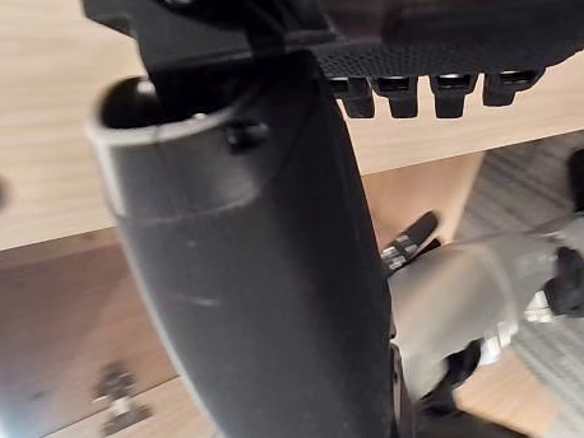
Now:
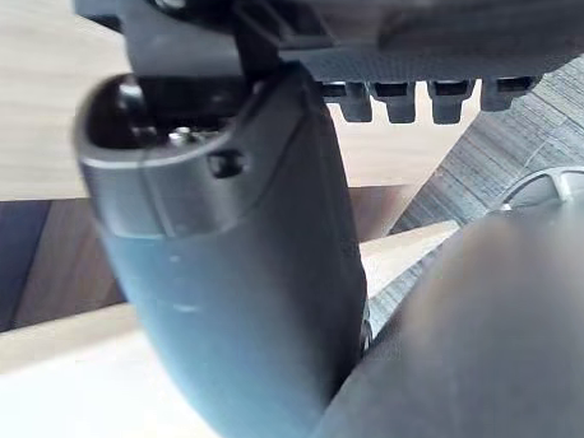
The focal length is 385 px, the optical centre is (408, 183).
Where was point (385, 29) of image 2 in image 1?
on the gripper
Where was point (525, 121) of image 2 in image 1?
hidden
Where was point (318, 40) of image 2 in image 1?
on the gripper
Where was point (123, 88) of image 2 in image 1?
on the gripper
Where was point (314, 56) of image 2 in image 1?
on the gripper
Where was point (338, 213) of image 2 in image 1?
on the gripper
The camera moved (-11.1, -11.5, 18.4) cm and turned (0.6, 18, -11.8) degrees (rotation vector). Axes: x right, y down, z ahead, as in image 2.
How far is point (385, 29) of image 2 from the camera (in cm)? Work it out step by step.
Match in image 1: it moves with the camera, so can't triangulate
Depth by eye: about 5.6 cm
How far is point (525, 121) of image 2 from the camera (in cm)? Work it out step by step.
Match in image 1: hidden, so can't triangulate
Depth by eye: about 60.9 cm
